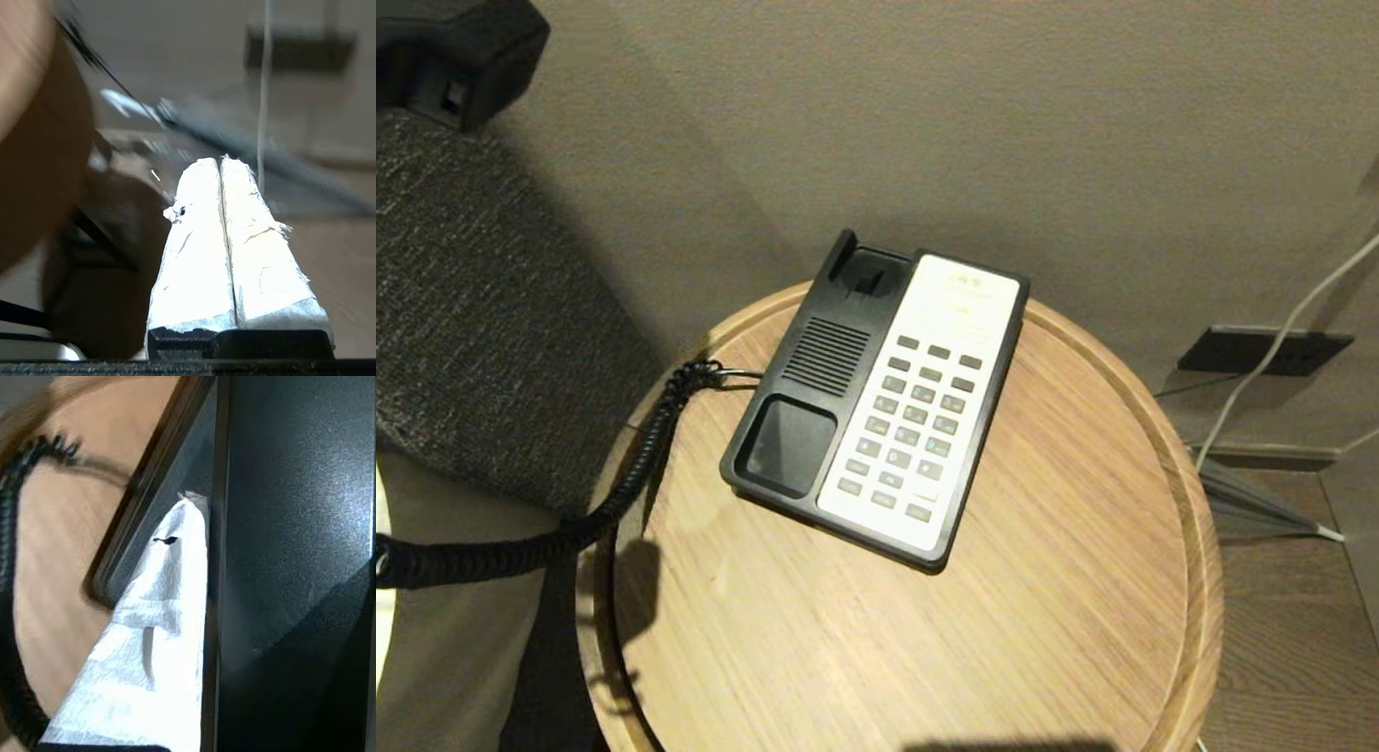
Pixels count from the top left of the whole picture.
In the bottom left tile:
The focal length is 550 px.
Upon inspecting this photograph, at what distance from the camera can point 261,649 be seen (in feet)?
0.32

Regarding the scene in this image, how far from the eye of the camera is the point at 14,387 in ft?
2.44

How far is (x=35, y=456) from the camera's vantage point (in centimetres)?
34.7

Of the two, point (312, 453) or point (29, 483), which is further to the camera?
point (29, 483)

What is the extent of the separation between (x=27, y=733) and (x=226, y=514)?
0.26m

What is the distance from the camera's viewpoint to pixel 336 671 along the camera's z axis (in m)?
0.10

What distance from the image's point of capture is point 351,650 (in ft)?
0.31

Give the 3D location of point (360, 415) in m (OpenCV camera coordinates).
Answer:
(0.032, -0.027, 0.099)

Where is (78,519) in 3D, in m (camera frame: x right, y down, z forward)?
(-0.068, -0.029, 0.362)

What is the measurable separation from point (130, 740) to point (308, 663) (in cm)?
4.2

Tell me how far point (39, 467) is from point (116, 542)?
0.218 feet

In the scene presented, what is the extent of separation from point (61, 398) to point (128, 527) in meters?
0.10

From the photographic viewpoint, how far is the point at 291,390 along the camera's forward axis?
100 millimetres

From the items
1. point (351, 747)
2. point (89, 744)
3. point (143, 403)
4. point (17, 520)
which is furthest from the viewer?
point (143, 403)

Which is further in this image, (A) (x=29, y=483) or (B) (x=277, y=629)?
(A) (x=29, y=483)

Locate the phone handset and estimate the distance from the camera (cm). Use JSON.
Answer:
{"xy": [294, 485], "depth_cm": 9.9}

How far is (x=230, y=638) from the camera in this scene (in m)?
0.10

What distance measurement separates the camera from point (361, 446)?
3.88 inches
